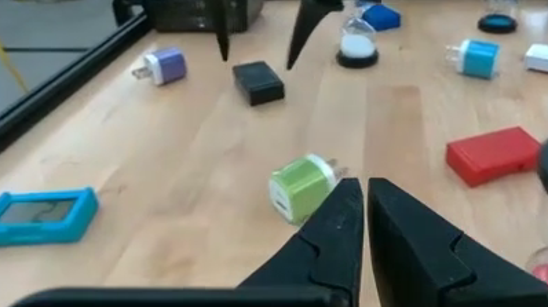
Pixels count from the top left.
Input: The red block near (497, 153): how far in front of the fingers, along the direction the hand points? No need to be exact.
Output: around 7 in
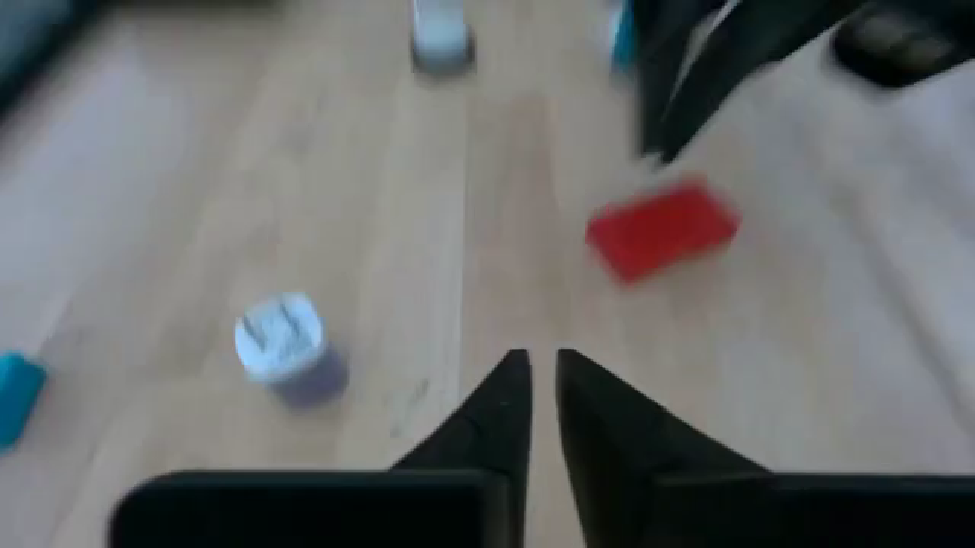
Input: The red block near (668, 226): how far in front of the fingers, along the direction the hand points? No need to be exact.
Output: around 5 in
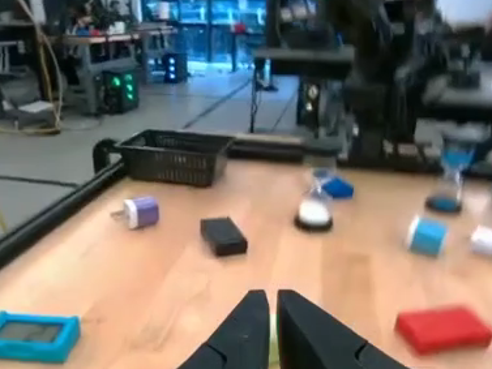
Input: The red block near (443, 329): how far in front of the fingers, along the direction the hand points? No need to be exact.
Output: around 7 in
